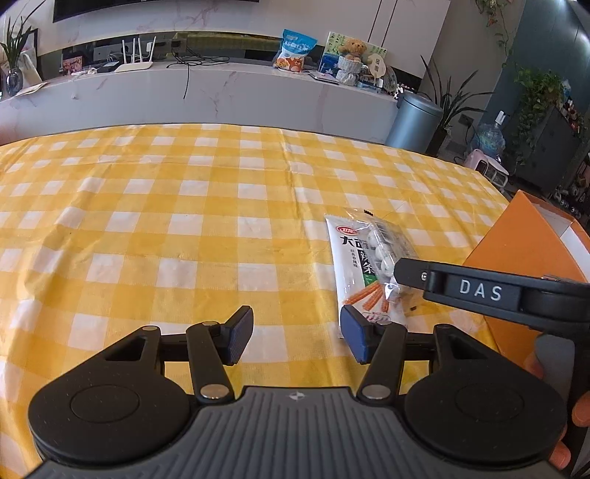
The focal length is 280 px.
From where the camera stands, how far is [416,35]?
126.1 cm

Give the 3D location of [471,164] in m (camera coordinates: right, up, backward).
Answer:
(1.170, 0.549, -1.506)

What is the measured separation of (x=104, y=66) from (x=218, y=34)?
664mm

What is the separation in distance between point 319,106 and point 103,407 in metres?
1.536

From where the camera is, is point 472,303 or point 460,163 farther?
point 460,163

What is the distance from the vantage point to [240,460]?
37 mm

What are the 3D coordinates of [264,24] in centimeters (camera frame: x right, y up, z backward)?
(-17.4, 122.4, -113.9)

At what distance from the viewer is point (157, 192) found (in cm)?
25.4

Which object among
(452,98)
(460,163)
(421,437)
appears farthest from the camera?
(460,163)

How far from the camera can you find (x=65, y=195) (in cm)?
22.1

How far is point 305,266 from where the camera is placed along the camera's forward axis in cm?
23.1

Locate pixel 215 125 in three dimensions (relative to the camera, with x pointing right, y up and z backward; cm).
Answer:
(-12.7, 19.0, -38.7)

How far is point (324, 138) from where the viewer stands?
43.1 centimetres

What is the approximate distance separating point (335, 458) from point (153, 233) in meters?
0.228

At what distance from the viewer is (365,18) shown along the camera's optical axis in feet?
3.829

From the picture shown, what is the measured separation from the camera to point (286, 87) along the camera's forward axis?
1.237 metres

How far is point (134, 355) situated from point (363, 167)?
37.9 cm

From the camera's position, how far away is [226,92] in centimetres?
118.9

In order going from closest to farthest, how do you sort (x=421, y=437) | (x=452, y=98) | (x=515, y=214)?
(x=421, y=437), (x=515, y=214), (x=452, y=98)

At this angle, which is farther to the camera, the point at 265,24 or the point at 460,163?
the point at 460,163

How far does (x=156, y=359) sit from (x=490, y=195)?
2.031 ft

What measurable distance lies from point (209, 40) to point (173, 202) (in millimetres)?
1477

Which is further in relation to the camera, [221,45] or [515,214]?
[221,45]
